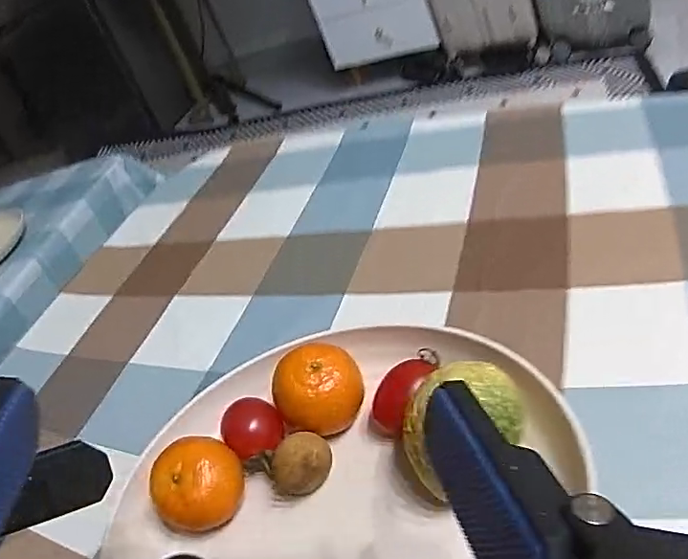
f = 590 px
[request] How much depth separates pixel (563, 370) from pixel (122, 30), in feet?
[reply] 5.3ft.
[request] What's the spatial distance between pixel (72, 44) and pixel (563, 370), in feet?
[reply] 7.1ft.
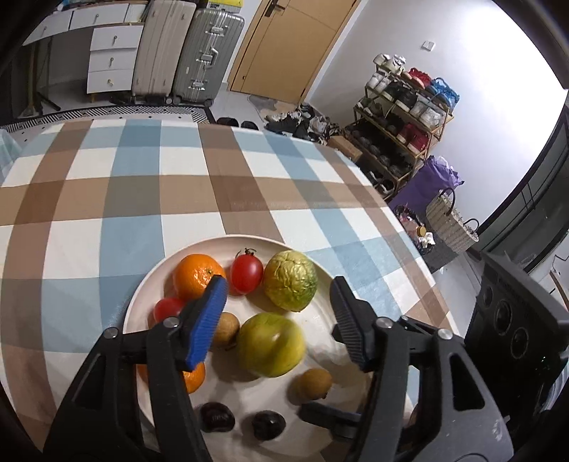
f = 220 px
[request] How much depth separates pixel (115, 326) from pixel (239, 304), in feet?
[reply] 0.2ft.
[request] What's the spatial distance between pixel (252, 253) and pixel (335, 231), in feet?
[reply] 0.5ft.
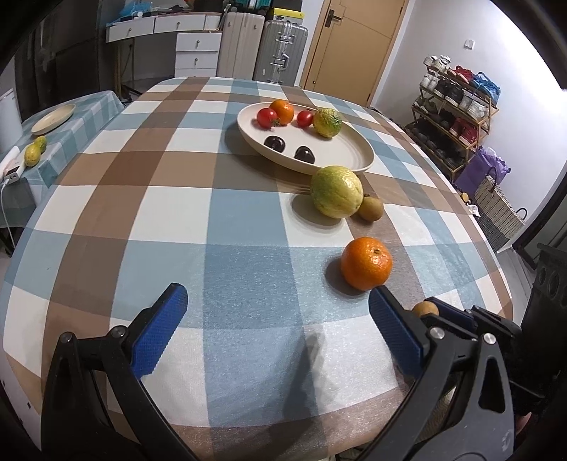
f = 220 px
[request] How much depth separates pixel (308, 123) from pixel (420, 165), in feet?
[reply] 0.2ft.
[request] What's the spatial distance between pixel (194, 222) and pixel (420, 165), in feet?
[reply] 1.5ft.
